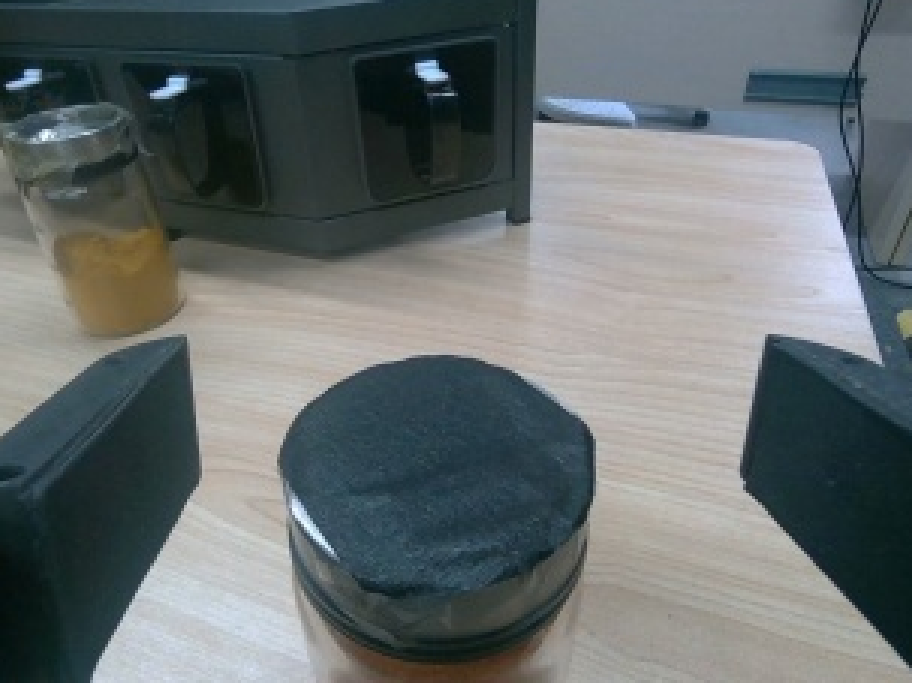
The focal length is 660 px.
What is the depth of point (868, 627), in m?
0.222
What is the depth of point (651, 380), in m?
0.337
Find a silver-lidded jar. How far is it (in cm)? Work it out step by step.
Position in the image: (94, 221)
Edge pixels: (60, 110), (134, 333)
Apparent span = √((134 - 60)² + (333 - 110)²) = 235 px
Physical span ≈ 13.3 cm
Distance from the camera = focal length × physical span / apparent span = 660 × 13.3 / 235 = 37.4 cm
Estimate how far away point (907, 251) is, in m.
1.583
